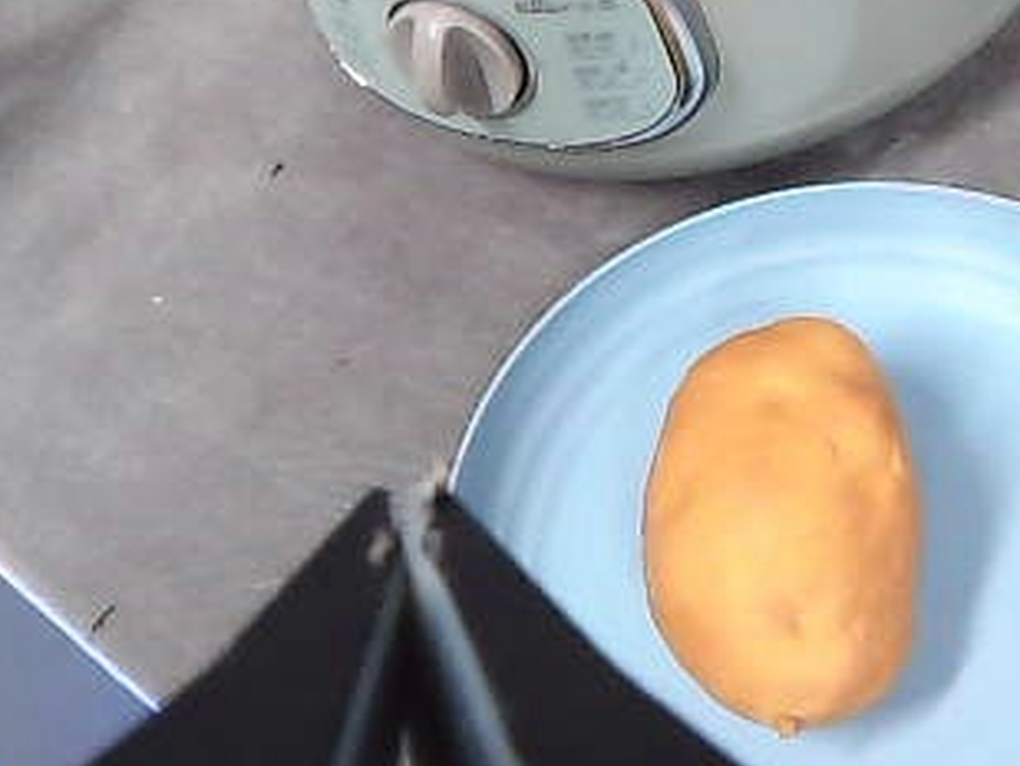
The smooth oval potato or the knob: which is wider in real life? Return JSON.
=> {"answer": "smooth oval potato"}
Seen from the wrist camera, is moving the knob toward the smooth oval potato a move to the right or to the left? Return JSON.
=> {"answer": "right"}
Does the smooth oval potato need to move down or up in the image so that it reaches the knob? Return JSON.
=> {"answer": "up"}
